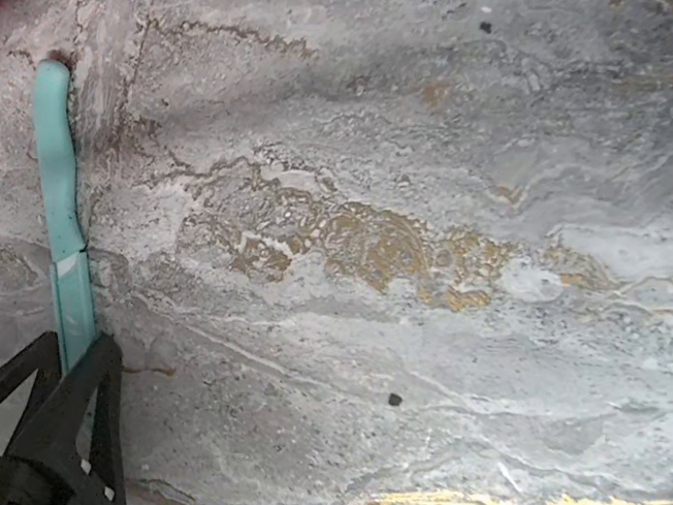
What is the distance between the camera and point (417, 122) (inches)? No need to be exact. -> Point (417, 122) sits about 10 in away.
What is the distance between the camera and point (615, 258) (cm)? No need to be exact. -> I'd estimate 25 cm.
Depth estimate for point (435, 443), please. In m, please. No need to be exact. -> I'd say 0.27 m.
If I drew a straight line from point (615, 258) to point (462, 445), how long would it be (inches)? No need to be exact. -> Approximately 3 in.
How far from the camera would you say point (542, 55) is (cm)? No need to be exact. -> It's about 25 cm away.
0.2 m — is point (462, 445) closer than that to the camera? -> no
